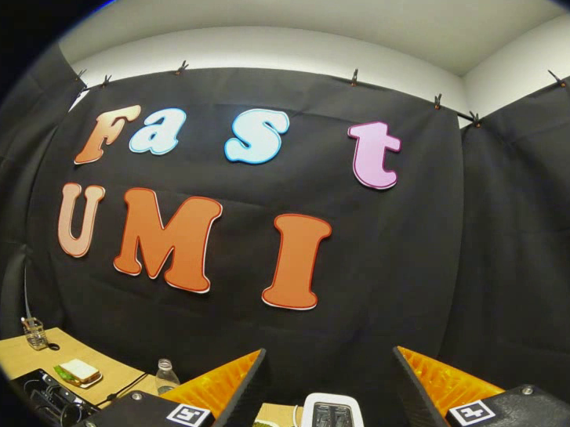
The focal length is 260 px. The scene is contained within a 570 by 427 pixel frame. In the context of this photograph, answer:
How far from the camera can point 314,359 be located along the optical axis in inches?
25.79

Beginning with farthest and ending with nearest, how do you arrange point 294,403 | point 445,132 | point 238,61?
point 238,61, point 445,132, point 294,403

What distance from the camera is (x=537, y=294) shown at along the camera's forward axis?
38.7 centimetres

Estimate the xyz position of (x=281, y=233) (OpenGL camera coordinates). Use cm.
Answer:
(-1.0, -6.6, -74.9)

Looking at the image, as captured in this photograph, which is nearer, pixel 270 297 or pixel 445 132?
pixel 270 297

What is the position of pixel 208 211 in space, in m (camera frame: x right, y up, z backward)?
(-0.239, 0.010, -0.757)

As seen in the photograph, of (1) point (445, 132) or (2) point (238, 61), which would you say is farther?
(2) point (238, 61)

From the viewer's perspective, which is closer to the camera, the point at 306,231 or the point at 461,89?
the point at 306,231

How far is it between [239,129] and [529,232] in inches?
40.53

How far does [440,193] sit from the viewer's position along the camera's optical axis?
79.5 centimetres

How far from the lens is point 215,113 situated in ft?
2.833

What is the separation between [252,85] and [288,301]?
92.8 cm

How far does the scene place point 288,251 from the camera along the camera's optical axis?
73.8 cm

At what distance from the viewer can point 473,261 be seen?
68.1cm

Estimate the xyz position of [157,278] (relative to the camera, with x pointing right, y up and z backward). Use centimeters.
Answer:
(-41.9, -21.7, -71.0)

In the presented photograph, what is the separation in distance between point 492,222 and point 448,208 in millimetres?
181

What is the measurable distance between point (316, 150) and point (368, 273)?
19.03 inches

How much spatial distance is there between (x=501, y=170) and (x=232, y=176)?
0.971 meters

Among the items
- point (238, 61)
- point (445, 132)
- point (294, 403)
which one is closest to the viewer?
point (294, 403)

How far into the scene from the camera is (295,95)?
2.931 feet

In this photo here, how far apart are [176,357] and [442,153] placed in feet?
4.293

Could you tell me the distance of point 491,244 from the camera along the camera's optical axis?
2.062 feet

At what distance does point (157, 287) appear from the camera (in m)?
0.703
